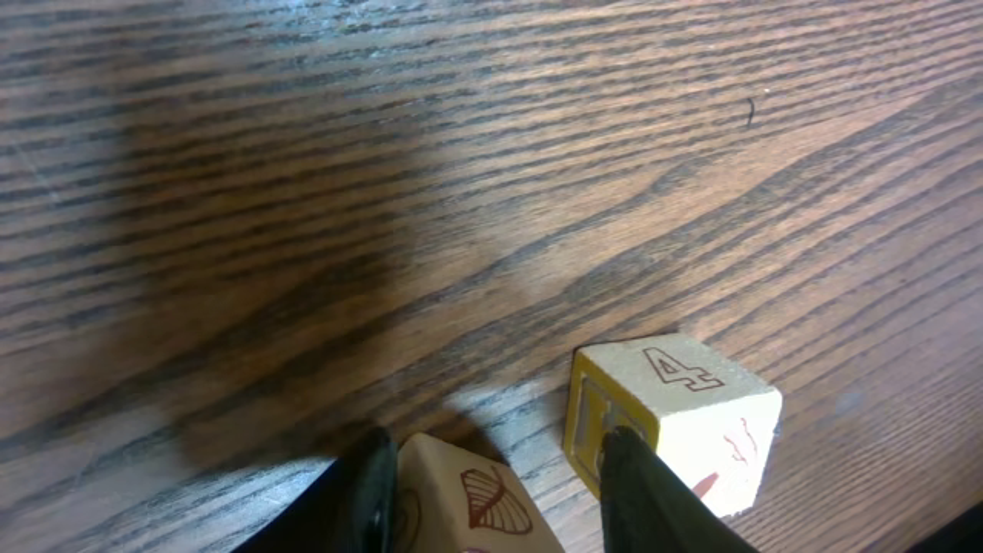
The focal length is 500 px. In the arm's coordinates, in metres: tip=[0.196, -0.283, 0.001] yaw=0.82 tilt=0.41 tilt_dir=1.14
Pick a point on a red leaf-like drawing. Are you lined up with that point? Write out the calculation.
Red leaf-like drawing: pixel (496, 512)
Going straight down, the gripper lands at: (465, 416)
Gap right in the image ≈ -0.002 m
Gap up in the image ≈ -0.006 m
Image right, in the arm's axes = (cos(yaw), sin(yaw)) = (cos(0.82), sin(0.82)) = (0.682, 0.731)
Image up, in the arm's axes = (-sin(yaw), cos(yaw)) = (-0.731, 0.682)
Move = gap right × image right + gap up × image up = -0.002 × (0.682, 0.731) + (-0.006) × (-0.731, 0.682) = (0.003, -0.006) m
Goal = tip + move = (0.196, -0.283) + (0.003, -0.006) = (0.199, -0.289) m
Distance to move = √(0.003² + (-0.006)²) = 0.007 m
Lined up (within 0.02 m)? 0.007 < 0.02, so yes
